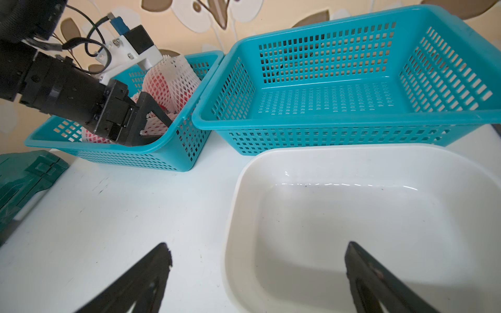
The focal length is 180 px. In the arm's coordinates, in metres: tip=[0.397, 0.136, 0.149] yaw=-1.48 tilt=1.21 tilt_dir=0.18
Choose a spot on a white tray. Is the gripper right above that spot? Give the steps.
White tray: pixel (409, 200)
Going straight down, the gripper lands at: (284, 289)
Gap right in the image ≈ 0.162 m
Gap up in the image ≈ 0.079 m
Image right, in the arm's axes = (cos(yaw), sin(yaw)) = (cos(-1.48), sin(-1.48)) = (0.091, -0.996)
Image up, in the arm's axes = (-sin(yaw), cos(yaw)) = (0.996, 0.091)
Move = gap right * image right + gap up * image up = 0.162 * (0.091, -0.996) + 0.079 * (0.996, 0.091) = (0.093, -0.154) m
Goal = tip + move = (0.397, 0.136) + (0.093, -0.154) = (0.490, -0.018) m
Length of the move = sqrt(0.093^2 + (-0.154)^2) = 0.180 m
Lined up (within 0.02 m)? 0.180 >= 0.02, so no
